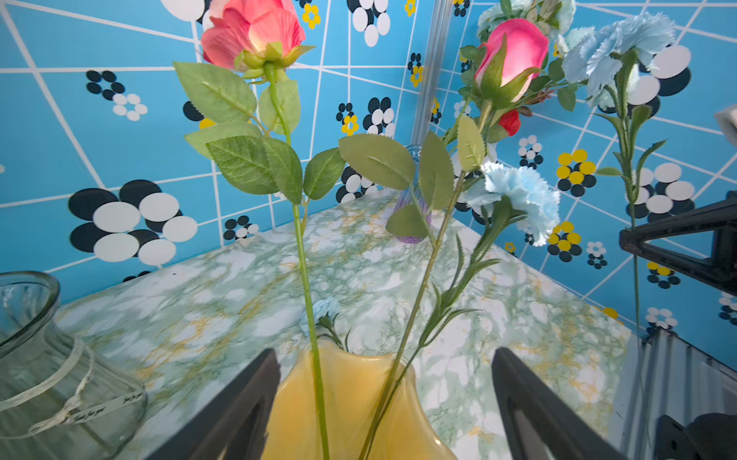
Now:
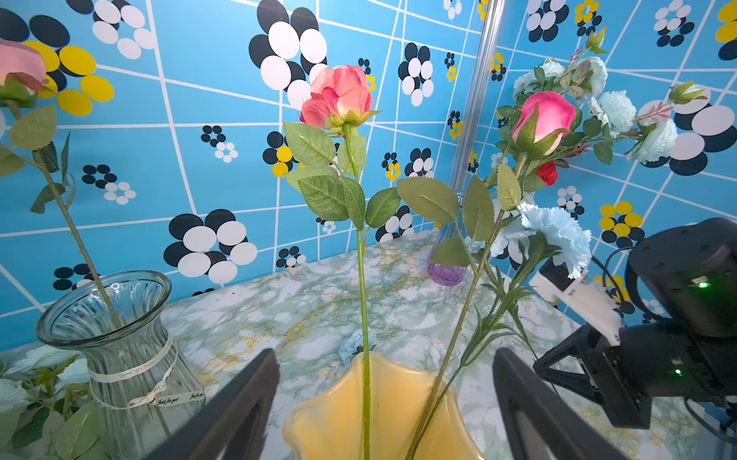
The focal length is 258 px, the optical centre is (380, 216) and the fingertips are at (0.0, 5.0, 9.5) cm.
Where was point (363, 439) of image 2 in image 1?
[319, 428]
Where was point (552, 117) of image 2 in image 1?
[522, 53]
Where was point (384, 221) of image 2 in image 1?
[335, 186]
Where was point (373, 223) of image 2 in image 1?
[313, 194]
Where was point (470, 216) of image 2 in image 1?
[427, 181]
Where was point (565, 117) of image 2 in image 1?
[537, 52]
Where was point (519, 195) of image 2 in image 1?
[483, 152]
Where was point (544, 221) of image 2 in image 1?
[510, 184]
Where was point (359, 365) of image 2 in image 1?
[308, 358]
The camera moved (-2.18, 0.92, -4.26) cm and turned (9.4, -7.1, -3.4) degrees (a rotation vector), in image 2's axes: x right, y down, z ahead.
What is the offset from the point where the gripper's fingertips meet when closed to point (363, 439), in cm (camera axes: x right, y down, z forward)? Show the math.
Same point in image 1: (319, 428)
Lens distortion: small
Corrected for the turn = (319, 428) rotated by (-9.4, 7.1, 3.4) degrees = (329, 499)
Disparity in y = 499 - 439 = 60 px
Pixels from centre = 499 - 216 = 283 px
Depth = (focal length × move down - pixels from centre × move ahead) / disparity = (258 × 0.92 - 283 × (-4.26)) / 60 = (237.36 - (-1205.58)) / 60 = 1442.94 / 60 = 24.0 cm
Right of the camera ≈ -1.7 cm
Down from the camera ≈ 19.5 cm
Offset = (right, down, depth) - fingertips = (-1.7, 19.5, 24.0) - (0.0, 5.0, 9.5) = (-1.7, 14.5, 14.5) cm
Would the fingertips close on that exact spot? no
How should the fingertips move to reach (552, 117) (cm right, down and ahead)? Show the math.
Same point in image 1: (522, 53)
Lens distortion: small, but non-square pixels can throw off triangulation
Depth ≈ 23.1 cm
Right of the camera ≈ 15.3 cm
Down from the camera ≈ -8.3 cm
Offset = (right, down, depth) - fingertips = (15.3, -8.3, 23.1) - (0.0, 5.0, 9.5) = (15.3, -13.3, 13.6) cm
Would the fingertips close on that exact spot? no
